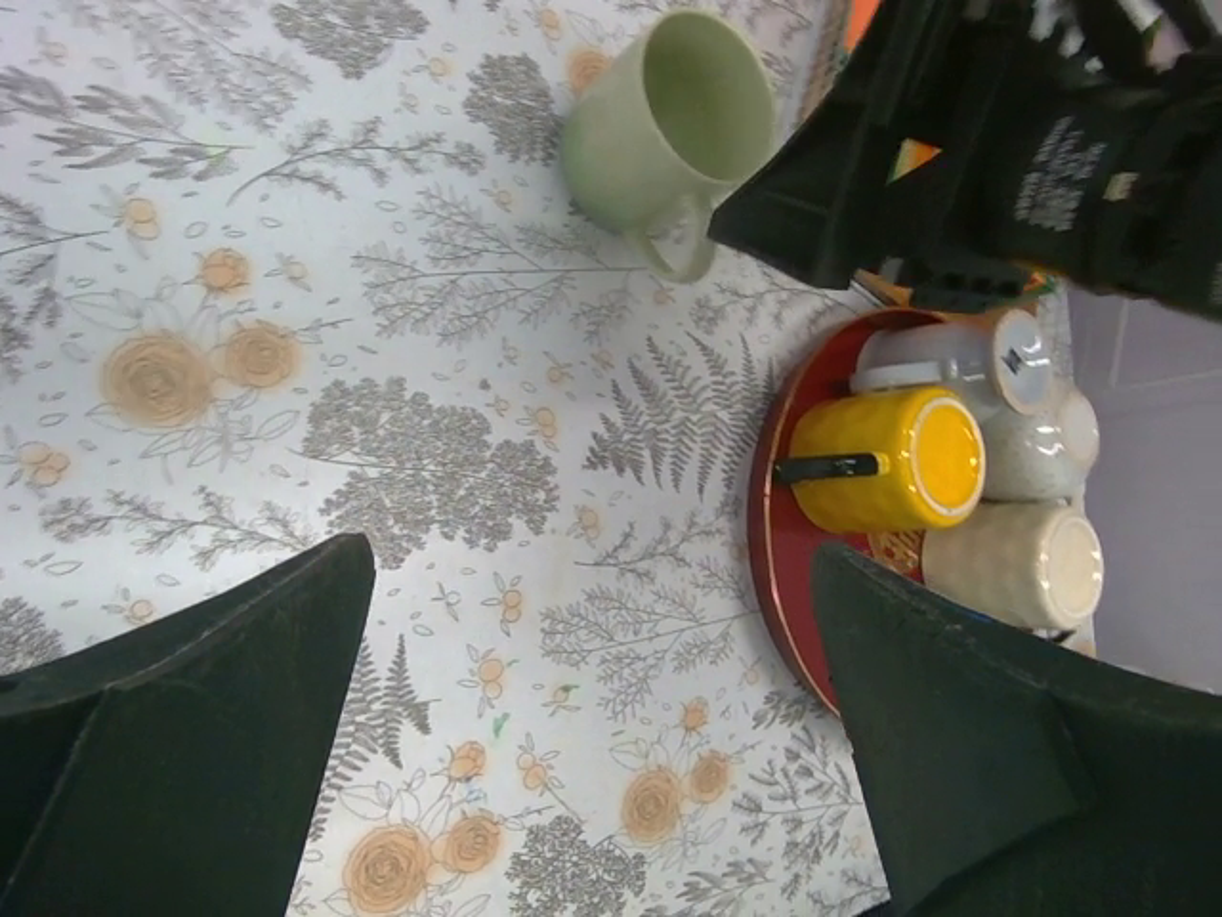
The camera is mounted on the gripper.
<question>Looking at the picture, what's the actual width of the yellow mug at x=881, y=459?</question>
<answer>81 mm.</answer>
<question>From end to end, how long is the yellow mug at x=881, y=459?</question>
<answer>128 mm.</answer>
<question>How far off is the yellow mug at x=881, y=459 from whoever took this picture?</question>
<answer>416 mm.</answer>
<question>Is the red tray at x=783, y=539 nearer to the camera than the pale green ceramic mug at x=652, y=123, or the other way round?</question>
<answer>The pale green ceramic mug.</answer>
